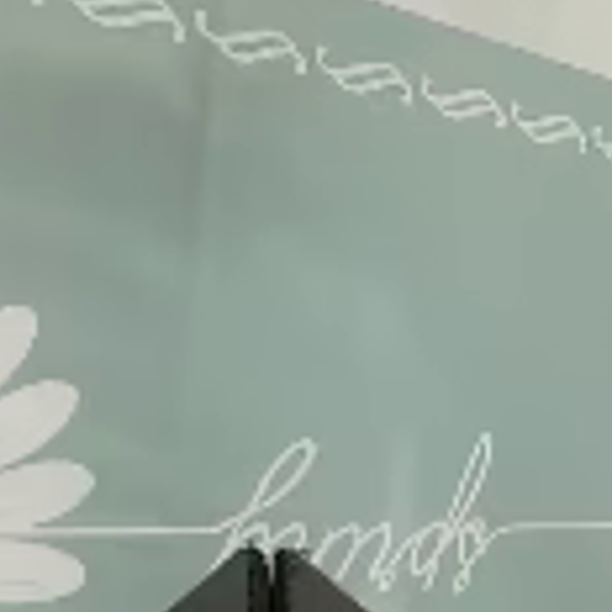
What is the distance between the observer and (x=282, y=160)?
30.6 cm

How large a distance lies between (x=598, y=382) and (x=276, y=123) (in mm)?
138

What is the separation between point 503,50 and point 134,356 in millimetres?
139

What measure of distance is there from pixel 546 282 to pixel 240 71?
11.7cm

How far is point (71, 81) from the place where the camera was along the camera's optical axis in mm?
271

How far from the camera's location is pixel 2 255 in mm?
263

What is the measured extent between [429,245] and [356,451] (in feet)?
0.191

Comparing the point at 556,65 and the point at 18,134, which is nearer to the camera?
the point at 18,134

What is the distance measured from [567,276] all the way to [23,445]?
6.86 inches

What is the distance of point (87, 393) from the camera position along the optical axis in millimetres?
275

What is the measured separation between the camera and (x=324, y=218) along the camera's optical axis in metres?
0.314

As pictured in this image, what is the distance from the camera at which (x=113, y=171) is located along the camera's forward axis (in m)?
0.278

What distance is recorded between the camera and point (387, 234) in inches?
12.88

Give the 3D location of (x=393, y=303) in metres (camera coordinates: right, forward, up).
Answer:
(0.022, 0.329, 0.001)

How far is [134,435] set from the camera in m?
0.283

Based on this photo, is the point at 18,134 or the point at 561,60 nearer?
the point at 18,134

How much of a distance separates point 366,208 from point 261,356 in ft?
0.159

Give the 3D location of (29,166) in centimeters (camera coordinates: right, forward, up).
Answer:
(-5.8, 26.6, 2.9)

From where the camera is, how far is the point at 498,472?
0.356 meters

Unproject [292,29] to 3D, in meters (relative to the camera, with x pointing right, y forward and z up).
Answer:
(-0.003, 0.306, 0.066)
